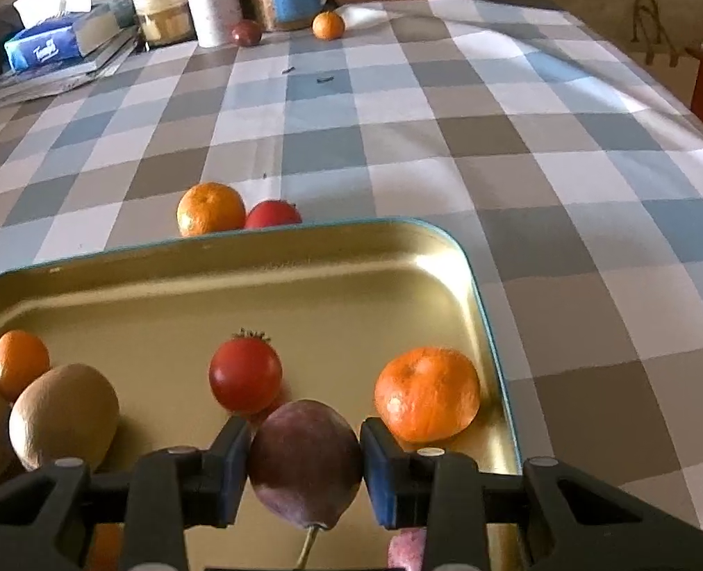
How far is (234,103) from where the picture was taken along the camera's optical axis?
1.566ft

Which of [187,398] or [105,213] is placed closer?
[187,398]

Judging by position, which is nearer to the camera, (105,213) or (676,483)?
(676,483)

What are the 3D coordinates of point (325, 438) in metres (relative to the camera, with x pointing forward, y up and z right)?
(0.121, -0.037, -0.006)

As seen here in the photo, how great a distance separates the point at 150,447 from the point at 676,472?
0.25m

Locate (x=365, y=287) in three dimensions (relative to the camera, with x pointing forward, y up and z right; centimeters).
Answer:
(28.7, -0.1, 0.8)

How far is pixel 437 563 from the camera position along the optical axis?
5.9 centimetres

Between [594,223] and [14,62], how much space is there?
82.7 cm

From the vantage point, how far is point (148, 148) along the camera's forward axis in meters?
0.43

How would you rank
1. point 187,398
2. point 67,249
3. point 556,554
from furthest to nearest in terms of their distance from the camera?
point 67,249 → point 187,398 → point 556,554

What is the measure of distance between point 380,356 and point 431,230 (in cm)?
7.1

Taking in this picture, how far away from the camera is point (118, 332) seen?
0.28 metres

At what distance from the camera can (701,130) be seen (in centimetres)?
39.3

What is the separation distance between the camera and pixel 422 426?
0.20 metres

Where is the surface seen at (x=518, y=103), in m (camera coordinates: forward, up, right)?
(0.433, 0.164, 0.153)

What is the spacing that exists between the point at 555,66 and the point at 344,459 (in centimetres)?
50.1

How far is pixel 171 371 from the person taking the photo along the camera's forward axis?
26.0 centimetres

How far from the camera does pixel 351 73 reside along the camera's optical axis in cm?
50.1

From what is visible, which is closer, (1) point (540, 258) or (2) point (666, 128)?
(1) point (540, 258)

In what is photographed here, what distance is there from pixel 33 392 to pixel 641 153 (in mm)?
450

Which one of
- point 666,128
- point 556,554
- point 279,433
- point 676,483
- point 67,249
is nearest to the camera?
point 556,554

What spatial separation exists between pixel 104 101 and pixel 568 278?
0.53m

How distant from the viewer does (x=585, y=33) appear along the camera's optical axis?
0.57m
